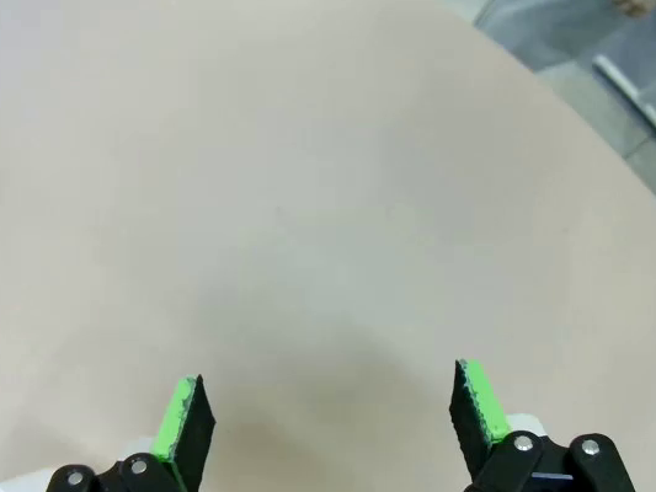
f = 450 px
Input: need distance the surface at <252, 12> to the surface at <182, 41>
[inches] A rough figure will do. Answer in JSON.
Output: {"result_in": 2}
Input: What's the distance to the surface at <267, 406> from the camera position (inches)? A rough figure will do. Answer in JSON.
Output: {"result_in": 9}
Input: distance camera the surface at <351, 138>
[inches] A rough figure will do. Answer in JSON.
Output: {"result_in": 11}
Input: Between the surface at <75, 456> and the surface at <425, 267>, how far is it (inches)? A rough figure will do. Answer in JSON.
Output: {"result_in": 9}
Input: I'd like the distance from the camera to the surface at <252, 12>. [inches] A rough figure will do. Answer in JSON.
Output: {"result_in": 11}
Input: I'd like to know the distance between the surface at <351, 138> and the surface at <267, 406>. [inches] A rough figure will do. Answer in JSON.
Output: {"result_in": 7}
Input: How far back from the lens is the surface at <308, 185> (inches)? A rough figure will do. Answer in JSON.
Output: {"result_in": 10}
